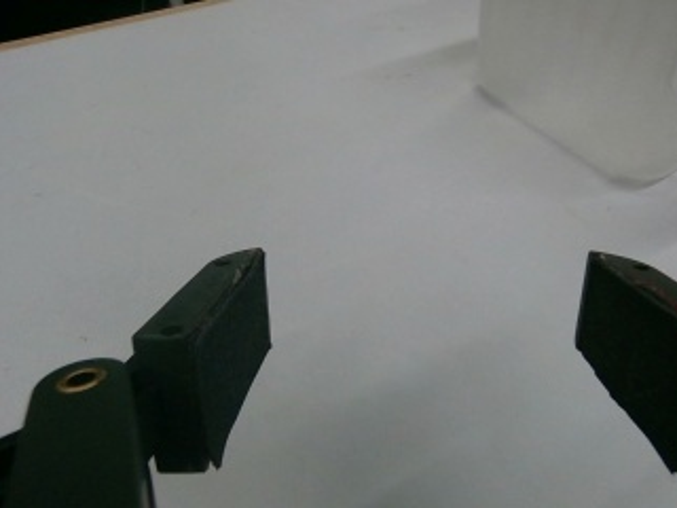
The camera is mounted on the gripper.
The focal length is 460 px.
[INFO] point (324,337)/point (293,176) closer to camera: Point (324,337)
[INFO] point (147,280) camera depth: 20.2 centimetres
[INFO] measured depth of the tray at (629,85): 18.8 centimetres
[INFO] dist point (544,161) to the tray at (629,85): 5.6 centimetres
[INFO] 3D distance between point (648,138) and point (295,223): 16.5 centimetres
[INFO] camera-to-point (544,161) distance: 23.5 centimetres
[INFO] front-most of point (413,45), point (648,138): Point (648,138)
